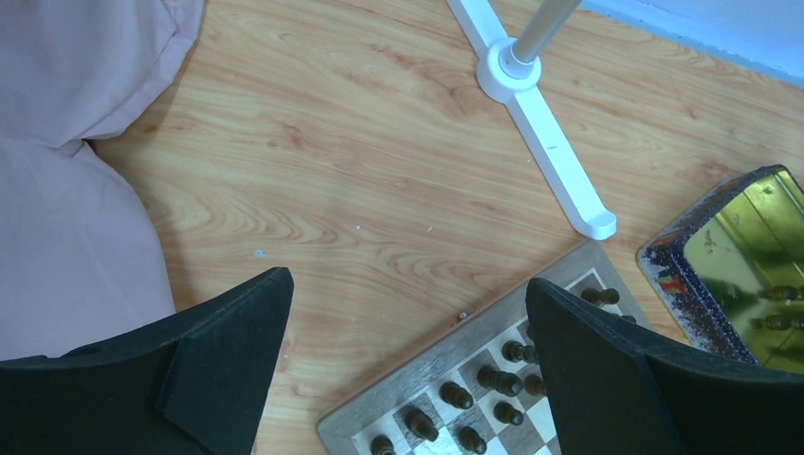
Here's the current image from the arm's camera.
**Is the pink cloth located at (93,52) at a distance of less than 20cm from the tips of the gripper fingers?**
no

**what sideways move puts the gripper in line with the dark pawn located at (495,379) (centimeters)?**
right 6.3cm

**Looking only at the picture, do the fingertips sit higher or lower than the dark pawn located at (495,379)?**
higher

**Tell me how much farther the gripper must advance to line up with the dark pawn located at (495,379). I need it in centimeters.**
about 2.9cm

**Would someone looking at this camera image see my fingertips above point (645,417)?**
yes

